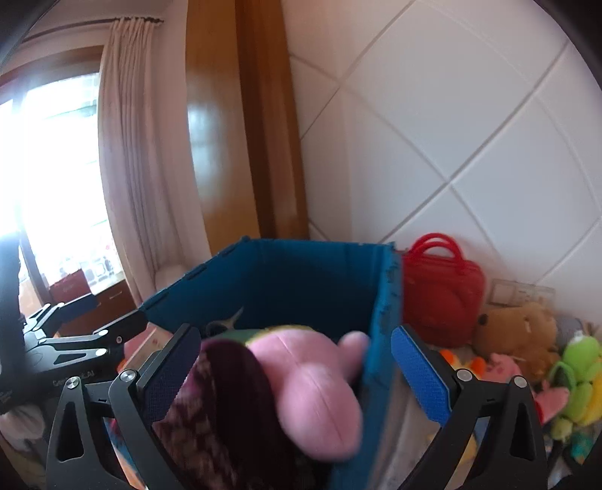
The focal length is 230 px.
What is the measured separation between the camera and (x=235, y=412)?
14.1 centimetres

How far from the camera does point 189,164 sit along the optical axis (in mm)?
1074

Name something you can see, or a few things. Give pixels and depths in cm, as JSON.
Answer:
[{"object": "scissors", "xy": [226, 322], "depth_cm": 54.3}, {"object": "pink plush", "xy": [312, 388], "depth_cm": 15.1}]

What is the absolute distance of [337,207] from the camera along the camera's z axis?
71.7 cm

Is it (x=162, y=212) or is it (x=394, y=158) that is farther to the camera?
(x=162, y=212)

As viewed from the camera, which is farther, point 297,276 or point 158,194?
point 158,194

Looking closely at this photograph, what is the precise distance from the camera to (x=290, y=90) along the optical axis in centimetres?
57.5

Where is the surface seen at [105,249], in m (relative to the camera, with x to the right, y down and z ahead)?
(-1.283, -0.054, 1.175)

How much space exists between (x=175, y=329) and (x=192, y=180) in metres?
0.95

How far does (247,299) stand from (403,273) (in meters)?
0.42

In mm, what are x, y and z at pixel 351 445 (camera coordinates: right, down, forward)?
(38, 130, 119)

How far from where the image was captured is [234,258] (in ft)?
1.92

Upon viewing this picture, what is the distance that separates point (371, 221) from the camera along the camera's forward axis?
673mm

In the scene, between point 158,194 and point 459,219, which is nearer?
point 459,219

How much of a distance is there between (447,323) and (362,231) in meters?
0.38

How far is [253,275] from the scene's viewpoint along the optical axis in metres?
0.65

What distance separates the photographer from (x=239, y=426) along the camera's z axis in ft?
0.44

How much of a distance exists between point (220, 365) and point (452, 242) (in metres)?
0.58
